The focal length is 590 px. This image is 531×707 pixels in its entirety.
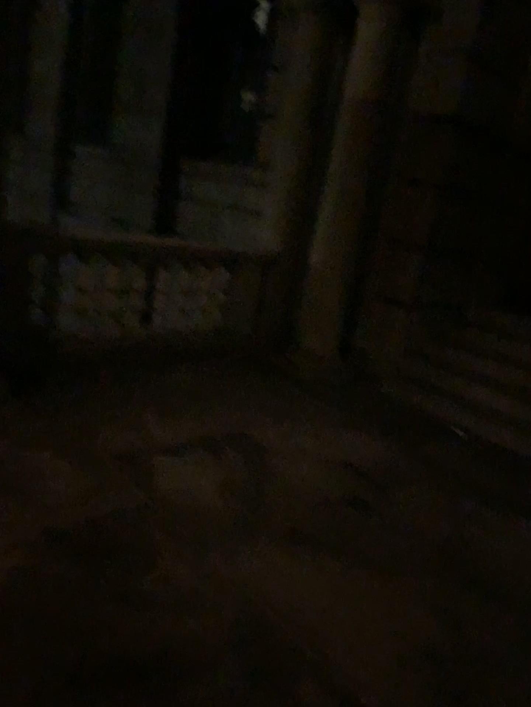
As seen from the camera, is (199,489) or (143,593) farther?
(199,489)

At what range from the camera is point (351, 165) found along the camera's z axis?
4.78 meters

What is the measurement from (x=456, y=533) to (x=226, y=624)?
145 cm

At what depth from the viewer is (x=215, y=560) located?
243 centimetres

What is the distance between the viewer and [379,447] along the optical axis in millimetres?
3924

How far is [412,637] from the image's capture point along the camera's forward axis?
7.13ft

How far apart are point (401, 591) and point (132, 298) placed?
10.0 ft

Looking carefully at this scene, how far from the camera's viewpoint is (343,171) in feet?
15.8

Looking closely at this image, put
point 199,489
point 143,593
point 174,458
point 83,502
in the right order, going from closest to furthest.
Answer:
point 143,593 → point 83,502 → point 199,489 → point 174,458

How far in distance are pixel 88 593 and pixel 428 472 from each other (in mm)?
2267

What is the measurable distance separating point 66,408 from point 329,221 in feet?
8.50

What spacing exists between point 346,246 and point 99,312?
2.06 metres

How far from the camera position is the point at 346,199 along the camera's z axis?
189 inches

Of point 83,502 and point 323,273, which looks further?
point 323,273

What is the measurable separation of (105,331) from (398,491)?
250 cm

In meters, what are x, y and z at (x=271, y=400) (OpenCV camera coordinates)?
(0.05, 0.42, 4.48)

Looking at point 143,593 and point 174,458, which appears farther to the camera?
point 174,458

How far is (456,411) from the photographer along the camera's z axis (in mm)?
4629

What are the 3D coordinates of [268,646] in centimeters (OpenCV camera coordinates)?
(1, 103, 201)

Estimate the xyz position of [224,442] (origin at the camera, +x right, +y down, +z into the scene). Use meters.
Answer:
(-0.25, 0.59, 3.60)

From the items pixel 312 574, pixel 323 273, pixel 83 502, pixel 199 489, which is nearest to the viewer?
pixel 312 574

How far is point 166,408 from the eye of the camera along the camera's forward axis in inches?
156

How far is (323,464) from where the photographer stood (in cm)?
354
